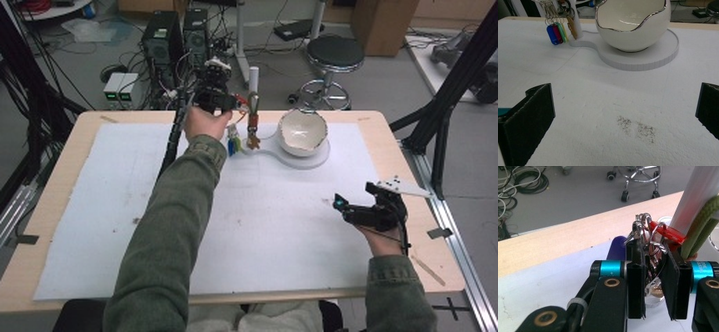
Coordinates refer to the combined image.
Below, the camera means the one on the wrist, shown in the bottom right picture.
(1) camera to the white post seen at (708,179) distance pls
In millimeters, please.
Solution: 95
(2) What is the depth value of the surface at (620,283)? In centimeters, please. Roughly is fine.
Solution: 7
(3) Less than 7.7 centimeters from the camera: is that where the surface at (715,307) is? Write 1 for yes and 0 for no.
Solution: 1
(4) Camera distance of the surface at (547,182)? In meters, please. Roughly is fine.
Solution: 1.35
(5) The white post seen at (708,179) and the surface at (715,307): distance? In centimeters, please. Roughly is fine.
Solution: 7
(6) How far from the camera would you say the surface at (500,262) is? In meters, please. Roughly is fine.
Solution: 0.33
